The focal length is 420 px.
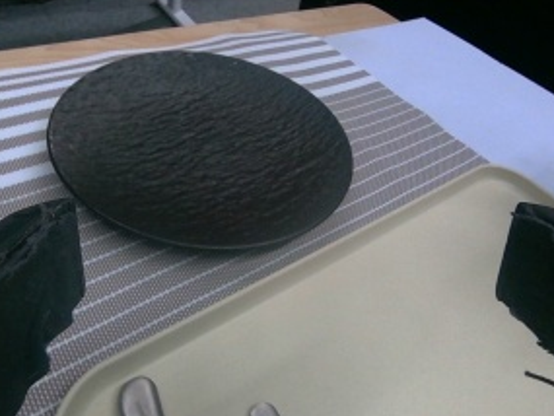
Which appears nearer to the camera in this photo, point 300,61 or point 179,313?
point 179,313

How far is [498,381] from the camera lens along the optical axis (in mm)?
238

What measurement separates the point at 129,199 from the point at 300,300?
0.116m

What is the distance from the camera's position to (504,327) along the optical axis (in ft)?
0.866

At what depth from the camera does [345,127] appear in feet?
1.223

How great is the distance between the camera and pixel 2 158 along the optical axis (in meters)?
0.264

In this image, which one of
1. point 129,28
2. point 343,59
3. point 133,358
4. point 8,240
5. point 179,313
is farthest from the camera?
point 129,28

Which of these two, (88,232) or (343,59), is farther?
(343,59)

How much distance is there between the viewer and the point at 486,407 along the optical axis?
22.7cm

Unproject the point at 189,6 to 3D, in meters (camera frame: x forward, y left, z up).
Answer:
(1.842, 0.392, 0.899)

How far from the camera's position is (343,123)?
377mm

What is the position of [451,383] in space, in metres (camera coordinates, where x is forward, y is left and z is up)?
(0.231, -0.092, -0.093)

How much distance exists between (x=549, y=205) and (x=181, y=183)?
0.294 metres

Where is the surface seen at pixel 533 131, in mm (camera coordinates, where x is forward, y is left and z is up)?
(442, -260, 78)

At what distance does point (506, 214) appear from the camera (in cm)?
33.8

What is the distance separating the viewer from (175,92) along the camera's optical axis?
1.090ft

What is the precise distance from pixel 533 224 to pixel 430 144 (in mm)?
325

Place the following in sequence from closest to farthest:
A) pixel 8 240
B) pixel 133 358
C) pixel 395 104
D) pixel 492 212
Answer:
pixel 8 240
pixel 133 358
pixel 492 212
pixel 395 104

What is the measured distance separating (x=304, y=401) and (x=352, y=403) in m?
0.025

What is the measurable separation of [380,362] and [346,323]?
0.026 metres

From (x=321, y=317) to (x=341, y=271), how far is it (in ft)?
0.119

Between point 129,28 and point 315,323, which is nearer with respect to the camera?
point 315,323

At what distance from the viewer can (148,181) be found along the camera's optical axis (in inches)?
10.42
